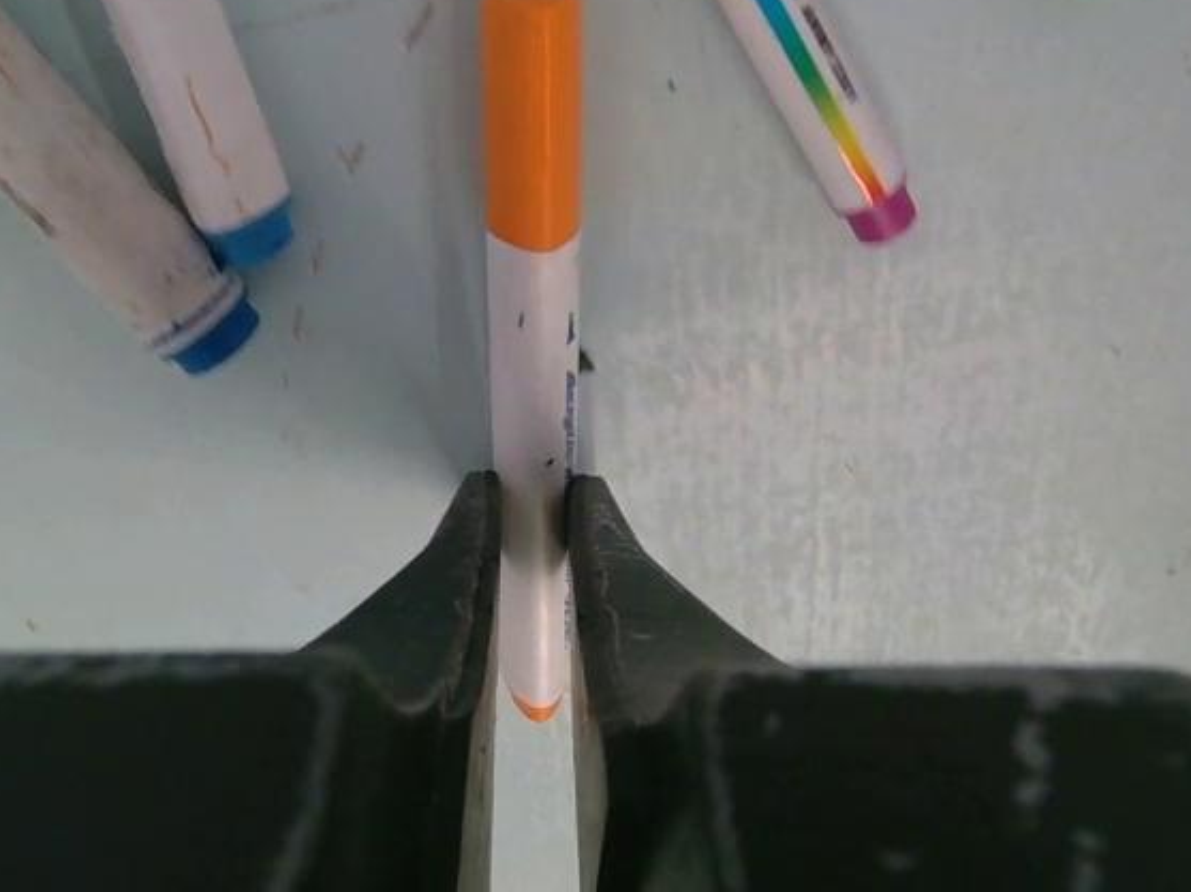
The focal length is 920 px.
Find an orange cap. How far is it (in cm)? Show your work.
Position in the image: (531, 63)
Endpoints: (484, 118), (580, 118)
Size in the image = 580 - 484 = 96 px
Physical size ~ 1.2 cm
Distance from the camera = focal length * physical size / size in the image = 920 * 1.2 / 96 = 11.5 cm
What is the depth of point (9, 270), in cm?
12.8
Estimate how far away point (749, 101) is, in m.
0.123
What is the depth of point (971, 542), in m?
0.171
